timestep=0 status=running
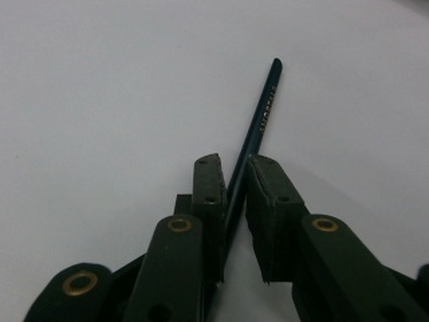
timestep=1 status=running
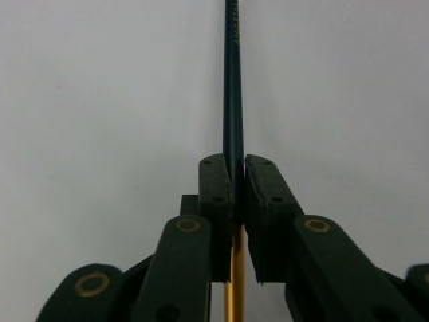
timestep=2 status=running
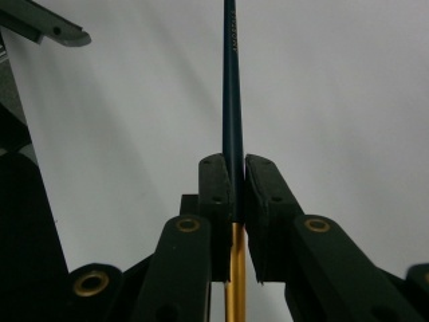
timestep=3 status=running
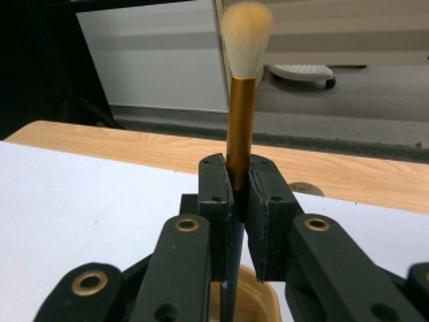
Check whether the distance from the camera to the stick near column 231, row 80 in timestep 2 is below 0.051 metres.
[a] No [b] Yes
a
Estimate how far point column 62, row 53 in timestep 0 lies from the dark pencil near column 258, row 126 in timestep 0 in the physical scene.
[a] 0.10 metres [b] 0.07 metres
a
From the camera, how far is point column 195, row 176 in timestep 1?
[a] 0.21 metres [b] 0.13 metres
b
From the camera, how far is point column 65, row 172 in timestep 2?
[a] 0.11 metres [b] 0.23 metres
b
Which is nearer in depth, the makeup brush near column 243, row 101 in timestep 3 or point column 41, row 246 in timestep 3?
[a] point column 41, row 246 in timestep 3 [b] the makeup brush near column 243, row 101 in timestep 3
b
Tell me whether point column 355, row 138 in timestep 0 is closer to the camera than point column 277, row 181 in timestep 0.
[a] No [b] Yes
a
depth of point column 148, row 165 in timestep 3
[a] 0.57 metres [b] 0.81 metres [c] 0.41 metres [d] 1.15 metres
c
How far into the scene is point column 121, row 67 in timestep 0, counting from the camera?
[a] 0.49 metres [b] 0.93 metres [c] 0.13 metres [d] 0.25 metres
c
